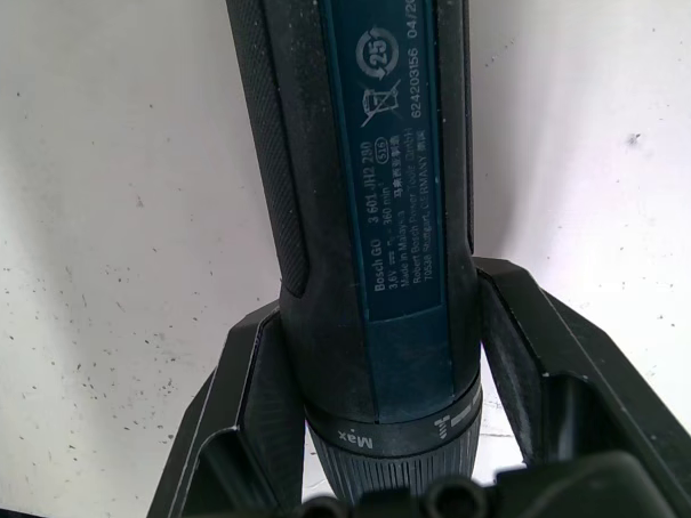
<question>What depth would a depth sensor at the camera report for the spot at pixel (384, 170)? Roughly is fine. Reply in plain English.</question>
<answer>From the lens, the spot at pixel (384, 170) is about 63 mm away.</answer>
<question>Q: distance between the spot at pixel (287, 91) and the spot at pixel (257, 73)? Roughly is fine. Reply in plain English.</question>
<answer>The Euclidean distance from the spot at pixel (287, 91) to the spot at pixel (257, 73) measures 6 mm.</answer>
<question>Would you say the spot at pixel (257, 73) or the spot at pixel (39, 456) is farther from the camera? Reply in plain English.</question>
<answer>In this photo, of the spot at pixel (257, 73) and the spot at pixel (39, 456), the more distant one is the spot at pixel (39, 456).</answer>
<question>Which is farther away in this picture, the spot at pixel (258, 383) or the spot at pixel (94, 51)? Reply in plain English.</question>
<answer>Ranking the spot at pixel (258, 383) and the spot at pixel (94, 51) by depth, the farther comes out as the spot at pixel (94, 51).</answer>
